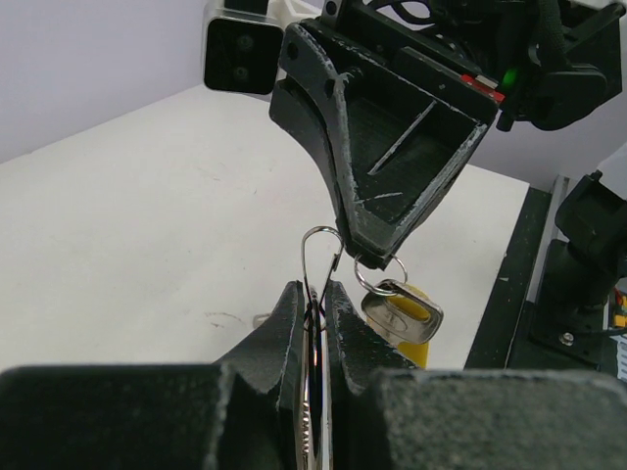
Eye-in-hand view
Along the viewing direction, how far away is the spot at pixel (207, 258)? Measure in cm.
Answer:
50.8 centimetres
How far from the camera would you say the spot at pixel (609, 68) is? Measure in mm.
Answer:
245 millimetres
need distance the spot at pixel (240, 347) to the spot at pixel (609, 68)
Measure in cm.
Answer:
27.5 centimetres
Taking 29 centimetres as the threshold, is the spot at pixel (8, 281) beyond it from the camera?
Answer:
Yes
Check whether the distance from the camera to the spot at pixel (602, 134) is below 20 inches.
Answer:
No
